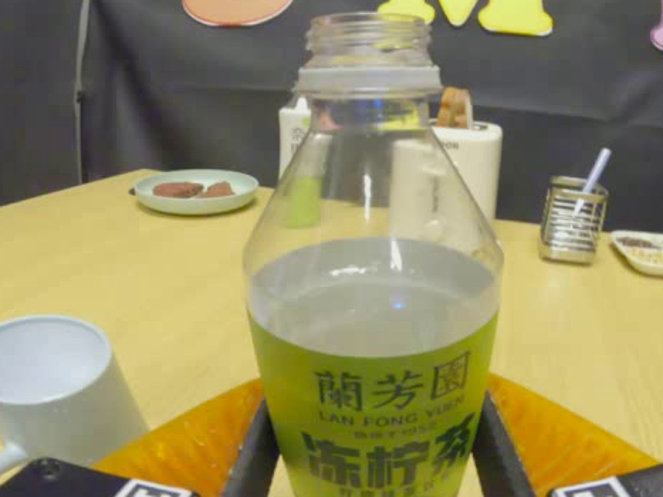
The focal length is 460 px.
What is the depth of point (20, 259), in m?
0.388
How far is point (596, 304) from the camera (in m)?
0.400
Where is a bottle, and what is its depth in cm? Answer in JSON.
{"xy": [375, 260], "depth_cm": 9.2}
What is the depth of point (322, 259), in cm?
9.3
